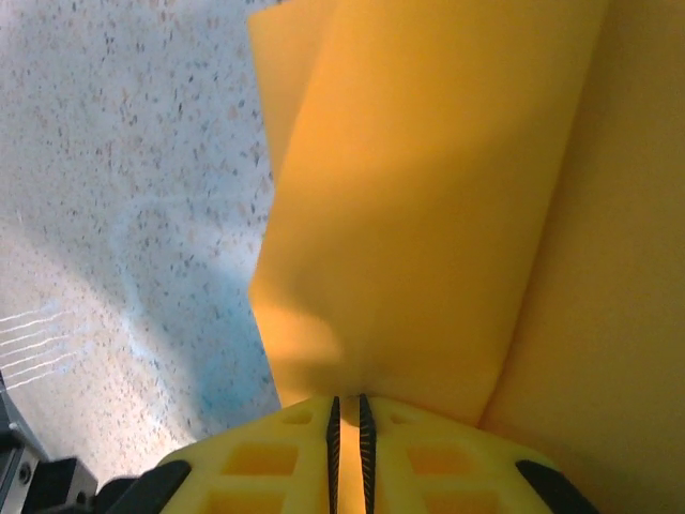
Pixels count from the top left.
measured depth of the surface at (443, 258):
7.1 centimeters
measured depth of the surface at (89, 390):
27.8 centimeters
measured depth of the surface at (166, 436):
20.0 centimeters
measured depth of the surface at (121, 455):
26.5 centimeters
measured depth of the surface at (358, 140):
7.4 centimeters
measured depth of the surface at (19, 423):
59.1 centimeters
